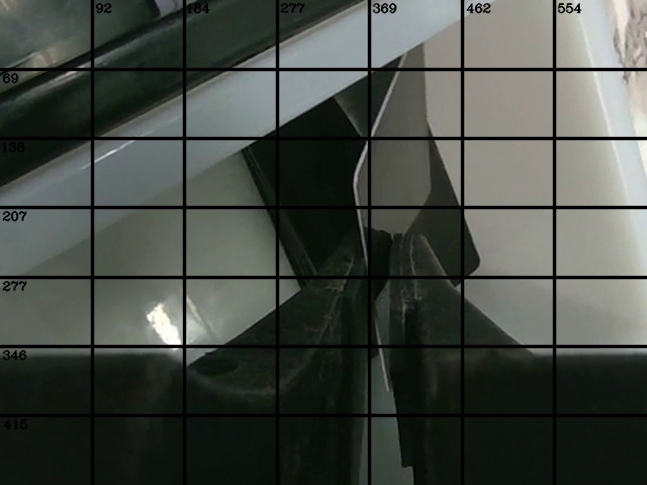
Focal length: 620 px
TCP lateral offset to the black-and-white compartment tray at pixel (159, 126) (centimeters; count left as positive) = 2.9
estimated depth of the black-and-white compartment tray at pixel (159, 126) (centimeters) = 8.6
